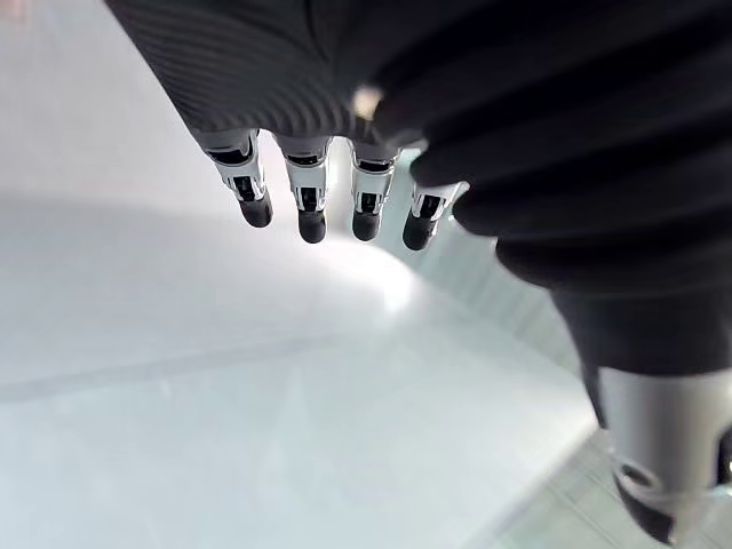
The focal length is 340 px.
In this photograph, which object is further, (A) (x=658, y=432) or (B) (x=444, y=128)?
(A) (x=658, y=432)

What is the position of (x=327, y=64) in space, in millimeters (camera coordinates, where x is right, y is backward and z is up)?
(-8, -61, 39)

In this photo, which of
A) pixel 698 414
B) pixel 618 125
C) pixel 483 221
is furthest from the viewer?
pixel 698 414

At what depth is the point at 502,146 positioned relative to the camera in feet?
0.217

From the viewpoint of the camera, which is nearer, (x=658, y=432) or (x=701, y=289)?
(x=701, y=289)

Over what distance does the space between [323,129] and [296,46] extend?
4.7 cm

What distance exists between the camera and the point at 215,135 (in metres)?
0.115

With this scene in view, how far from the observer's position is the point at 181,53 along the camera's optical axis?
0.090 meters

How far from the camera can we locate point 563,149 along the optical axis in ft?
0.202

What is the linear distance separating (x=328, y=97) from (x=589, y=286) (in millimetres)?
83

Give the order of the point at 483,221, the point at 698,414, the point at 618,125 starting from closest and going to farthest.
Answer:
the point at 618,125
the point at 483,221
the point at 698,414

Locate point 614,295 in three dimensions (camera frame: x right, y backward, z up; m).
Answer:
(0.058, -0.084, -0.002)

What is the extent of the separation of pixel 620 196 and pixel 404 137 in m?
0.042

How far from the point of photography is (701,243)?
0.256 ft

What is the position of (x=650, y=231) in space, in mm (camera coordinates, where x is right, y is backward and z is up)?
(62, -77, 12)

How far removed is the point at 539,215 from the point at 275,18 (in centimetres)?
6.2

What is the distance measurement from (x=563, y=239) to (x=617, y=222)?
0.011 m

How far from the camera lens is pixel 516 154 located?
66mm

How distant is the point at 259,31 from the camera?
0.062 meters

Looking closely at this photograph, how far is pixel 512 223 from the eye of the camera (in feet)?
0.245

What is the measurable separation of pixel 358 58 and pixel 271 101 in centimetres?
5.0

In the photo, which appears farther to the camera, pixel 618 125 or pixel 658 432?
pixel 658 432

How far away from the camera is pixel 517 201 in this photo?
0.072m
